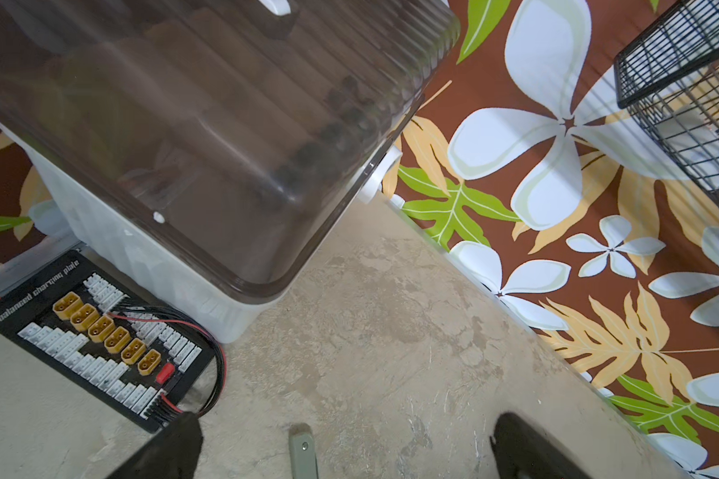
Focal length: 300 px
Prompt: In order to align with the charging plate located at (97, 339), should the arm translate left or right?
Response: left

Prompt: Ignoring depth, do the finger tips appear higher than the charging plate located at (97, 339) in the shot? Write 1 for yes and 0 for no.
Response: 0

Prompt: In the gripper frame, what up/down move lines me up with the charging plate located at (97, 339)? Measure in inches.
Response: down by 2.4

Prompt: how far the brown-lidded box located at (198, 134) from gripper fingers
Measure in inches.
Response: 4.3

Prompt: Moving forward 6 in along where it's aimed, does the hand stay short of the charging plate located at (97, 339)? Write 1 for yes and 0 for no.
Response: 0

